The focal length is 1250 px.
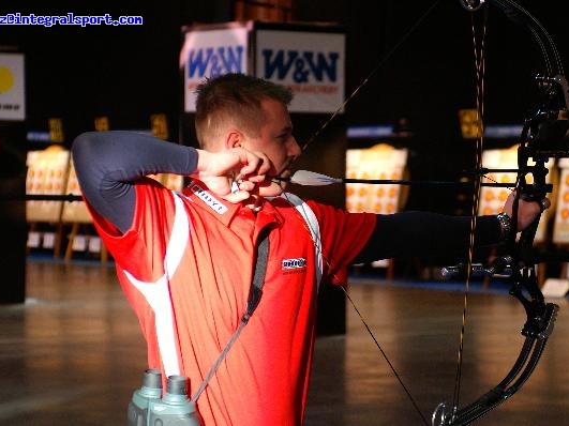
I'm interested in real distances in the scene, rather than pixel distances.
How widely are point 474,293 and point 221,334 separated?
9.15 meters

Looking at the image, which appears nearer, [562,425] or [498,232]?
[498,232]

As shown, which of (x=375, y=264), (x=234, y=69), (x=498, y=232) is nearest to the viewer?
(x=498, y=232)

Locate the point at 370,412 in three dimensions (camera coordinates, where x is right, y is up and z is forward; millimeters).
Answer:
(348, -812, 5085)

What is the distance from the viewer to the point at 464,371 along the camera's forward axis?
20.5ft

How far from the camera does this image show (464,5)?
1.95 m

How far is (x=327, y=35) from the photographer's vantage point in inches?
283

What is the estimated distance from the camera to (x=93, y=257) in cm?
1544

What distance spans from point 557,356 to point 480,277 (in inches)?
217

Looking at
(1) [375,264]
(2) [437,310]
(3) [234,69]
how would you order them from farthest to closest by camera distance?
(1) [375,264] > (2) [437,310] > (3) [234,69]

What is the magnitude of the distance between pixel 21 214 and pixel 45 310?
79cm

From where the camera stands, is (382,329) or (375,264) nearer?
(382,329)

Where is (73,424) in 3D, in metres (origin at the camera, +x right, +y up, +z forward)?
(-0.81, -0.82, 4.83)

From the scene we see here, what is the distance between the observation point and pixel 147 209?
1.85 m

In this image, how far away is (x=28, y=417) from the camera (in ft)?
16.3

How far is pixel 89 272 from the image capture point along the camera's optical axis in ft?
43.0

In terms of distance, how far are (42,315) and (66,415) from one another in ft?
12.6

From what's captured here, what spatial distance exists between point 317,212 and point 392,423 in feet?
9.66

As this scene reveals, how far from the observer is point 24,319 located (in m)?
8.46

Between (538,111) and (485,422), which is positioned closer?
(538,111)

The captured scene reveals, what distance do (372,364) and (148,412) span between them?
16.6 ft

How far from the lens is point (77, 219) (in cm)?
1511

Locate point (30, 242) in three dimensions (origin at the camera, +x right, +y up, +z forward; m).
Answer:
(-3.23, -0.37, 15.91)
